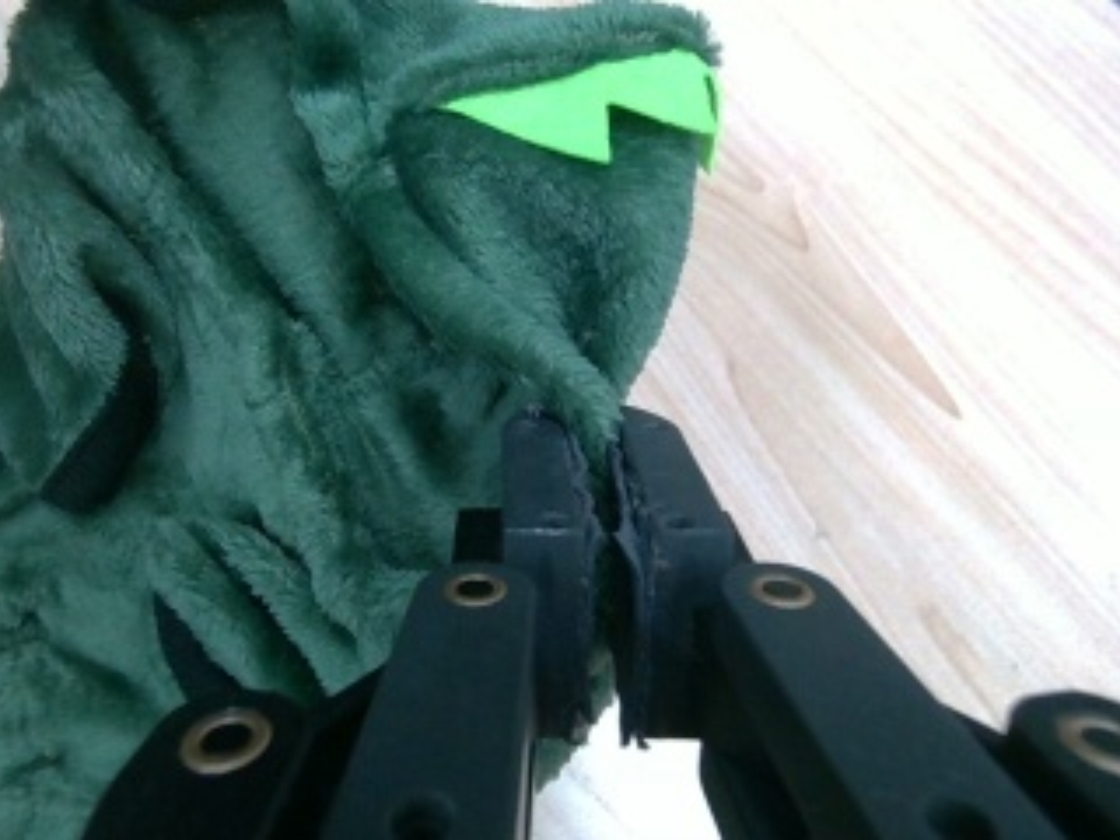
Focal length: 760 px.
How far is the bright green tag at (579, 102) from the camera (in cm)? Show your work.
Physical span ≈ 3.1 cm
Edge pixels: (471, 95), (716, 111)
Apparent span = sqrt((716 - 471)^2 + (111 - 95)^2) = 246 px
Depth = focal length * physical span / apparent span = 760 * 3.1 / 246 = 9.6 cm
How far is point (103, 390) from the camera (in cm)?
12.6
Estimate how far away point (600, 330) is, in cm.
9.4
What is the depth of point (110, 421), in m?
0.133
